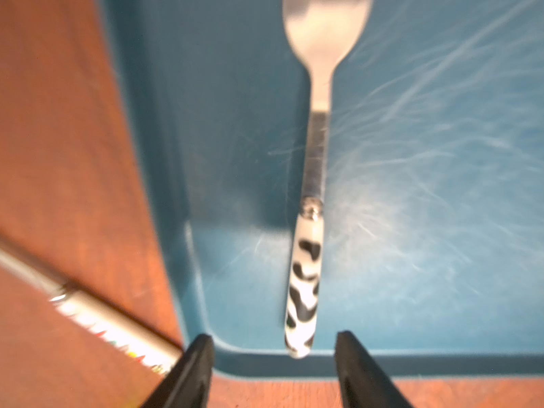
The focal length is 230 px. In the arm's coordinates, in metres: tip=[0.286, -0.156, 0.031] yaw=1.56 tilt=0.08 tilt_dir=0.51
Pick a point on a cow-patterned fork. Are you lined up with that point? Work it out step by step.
Cow-patterned fork: at (323, 24)
Spot straight below the gripper: (276, 294)
Gap right in the picture ≈ 0.014 m
Gap up in the picture ≈ 0.100 m
Picture right, in the arm's axes = (cos(yaw), sin(yaw)) = (cos(1.56), sin(1.56)) = (0.011, 1.000)
Picture up, in the arm's axes = (-sin(yaw), cos(yaw)) = (-1.000, 0.011)
Move = gap right * picture right + gap up * picture up = 0.014 * (0.011, 1.000) + 0.100 * (-1.000, 0.011) = (-0.100, 0.015) m
Goal = tip + move = (0.286, -0.156) + (-0.100, 0.015) = (0.186, -0.141) m
Distance to move = sqrt((-0.100)^2 + 0.015^2) = 0.101 m
Lined up (within 0.02 m)? 0.101 >= 0.02, so no
